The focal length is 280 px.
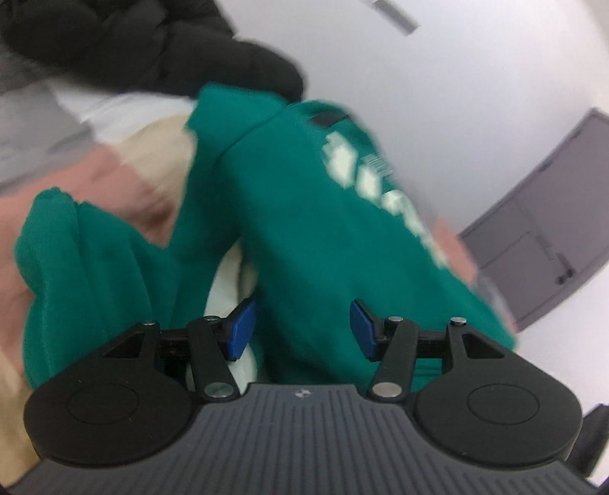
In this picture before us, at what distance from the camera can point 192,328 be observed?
92 millimetres

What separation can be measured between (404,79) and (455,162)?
0.686 metres

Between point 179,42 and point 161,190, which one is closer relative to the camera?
point 161,190

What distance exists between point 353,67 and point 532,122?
4.484ft

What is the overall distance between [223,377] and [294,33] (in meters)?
1.772

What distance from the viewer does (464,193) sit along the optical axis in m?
1.863

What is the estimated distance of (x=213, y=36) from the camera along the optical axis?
390 mm

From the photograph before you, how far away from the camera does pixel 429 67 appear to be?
53.66 inches

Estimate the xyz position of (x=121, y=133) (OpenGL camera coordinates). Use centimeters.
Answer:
(-20.3, 12.3, -25.1)

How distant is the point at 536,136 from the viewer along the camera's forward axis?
1.461m

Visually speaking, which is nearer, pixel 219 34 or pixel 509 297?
pixel 219 34

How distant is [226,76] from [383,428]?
51.0 centimetres

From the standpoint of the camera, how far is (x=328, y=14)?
1.227 metres

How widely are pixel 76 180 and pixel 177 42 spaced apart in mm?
303

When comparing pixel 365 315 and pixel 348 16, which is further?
pixel 348 16

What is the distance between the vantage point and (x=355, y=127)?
0.502m

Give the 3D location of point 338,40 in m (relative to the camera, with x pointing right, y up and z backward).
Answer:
(0.201, 1.173, -1.333)

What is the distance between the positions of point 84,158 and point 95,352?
0.752ft

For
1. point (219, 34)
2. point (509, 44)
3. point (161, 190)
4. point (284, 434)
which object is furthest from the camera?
point (509, 44)

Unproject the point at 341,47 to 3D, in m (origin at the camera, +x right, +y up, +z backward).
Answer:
(0.218, 1.139, -1.360)

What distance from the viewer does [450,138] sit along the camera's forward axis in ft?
5.342

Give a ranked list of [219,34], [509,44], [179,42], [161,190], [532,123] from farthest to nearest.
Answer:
[532,123] > [509,44] > [219,34] > [179,42] > [161,190]

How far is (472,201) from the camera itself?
6.203 ft
